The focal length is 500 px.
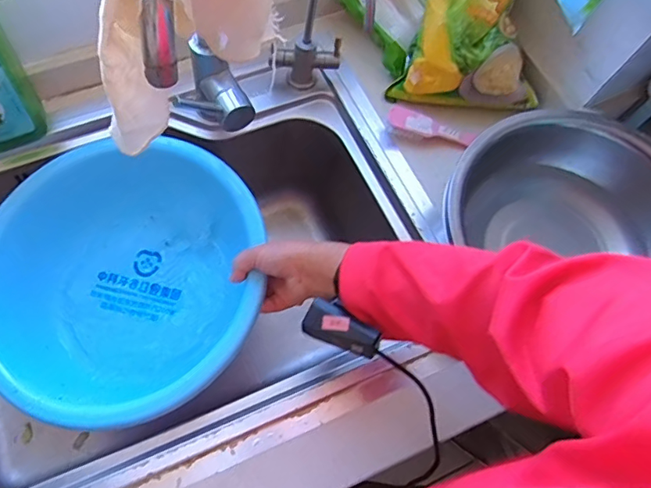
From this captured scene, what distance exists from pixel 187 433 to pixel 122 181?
337mm

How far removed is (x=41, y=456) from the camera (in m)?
0.64

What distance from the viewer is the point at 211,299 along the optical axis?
24.23 inches

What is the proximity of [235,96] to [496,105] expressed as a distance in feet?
1.11

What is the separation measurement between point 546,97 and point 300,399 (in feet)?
1.63

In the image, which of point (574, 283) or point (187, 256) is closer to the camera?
point (574, 283)

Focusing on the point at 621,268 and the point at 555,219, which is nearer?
the point at 621,268

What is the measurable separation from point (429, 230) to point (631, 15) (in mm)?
299

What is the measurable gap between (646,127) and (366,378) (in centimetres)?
50.3

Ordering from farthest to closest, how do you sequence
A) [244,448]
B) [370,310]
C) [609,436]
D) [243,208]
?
[243,208]
[244,448]
[370,310]
[609,436]

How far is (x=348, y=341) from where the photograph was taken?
45.2 centimetres

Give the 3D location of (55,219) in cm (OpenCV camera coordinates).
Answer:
(-35.5, -3.2, 61.6)

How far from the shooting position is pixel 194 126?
64.3 cm

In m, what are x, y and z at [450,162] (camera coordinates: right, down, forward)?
(0.155, -0.104, 0.656)

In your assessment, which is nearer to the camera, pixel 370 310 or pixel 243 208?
pixel 370 310

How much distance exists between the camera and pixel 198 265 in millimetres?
642

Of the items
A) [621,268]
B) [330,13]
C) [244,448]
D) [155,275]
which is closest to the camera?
[621,268]

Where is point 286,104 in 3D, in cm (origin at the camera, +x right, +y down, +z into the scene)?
(-5.6, -19.2, 68.3)

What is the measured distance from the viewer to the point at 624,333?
0.905 feet

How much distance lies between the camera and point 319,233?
2.660 ft

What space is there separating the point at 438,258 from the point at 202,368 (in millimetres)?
276

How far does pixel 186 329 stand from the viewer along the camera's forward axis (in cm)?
60.0

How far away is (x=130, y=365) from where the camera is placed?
0.58 meters
